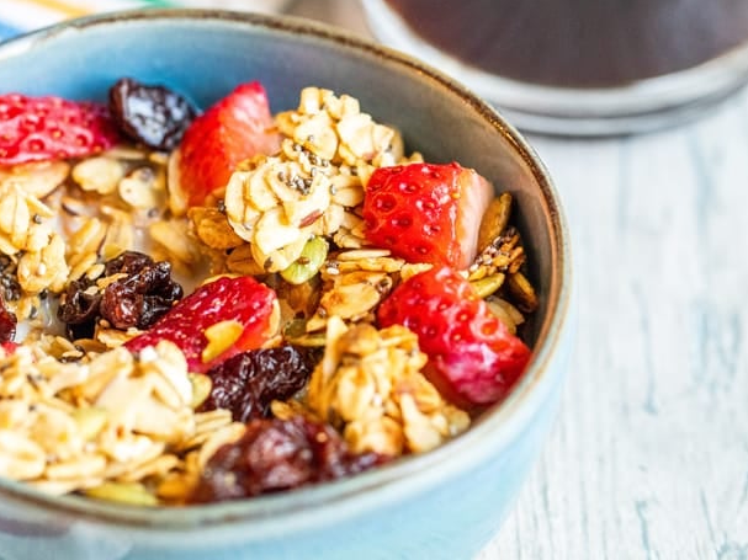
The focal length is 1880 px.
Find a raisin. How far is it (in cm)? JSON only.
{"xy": [279, 460], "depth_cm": 24.9}
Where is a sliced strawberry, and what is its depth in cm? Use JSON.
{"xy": [19, 131], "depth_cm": 30.6}
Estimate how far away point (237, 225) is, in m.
0.287
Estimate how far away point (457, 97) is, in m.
0.300
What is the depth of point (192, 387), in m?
0.266
